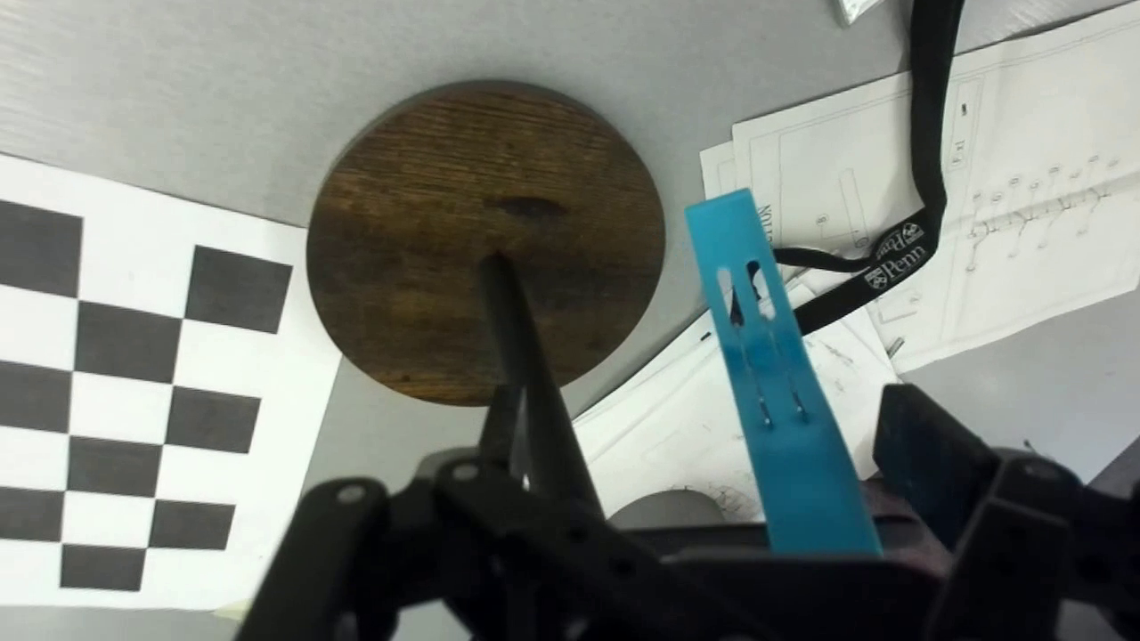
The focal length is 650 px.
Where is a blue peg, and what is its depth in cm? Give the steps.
Pixel: (787, 427)
Endpoints: (734, 397), (813, 370)
Apparent span = √((813 - 734)² + (397 - 370)²) = 83 px
True span ≈ 2.1 cm
Distance from the camera = focal length · true span / apparent span = 650 · 2.1 / 83 = 16.4 cm
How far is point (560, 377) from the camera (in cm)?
34.7
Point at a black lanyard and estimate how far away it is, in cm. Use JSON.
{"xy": [931, 133], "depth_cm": 32.7}
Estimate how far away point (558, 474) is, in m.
0.192
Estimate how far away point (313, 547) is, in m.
0.095
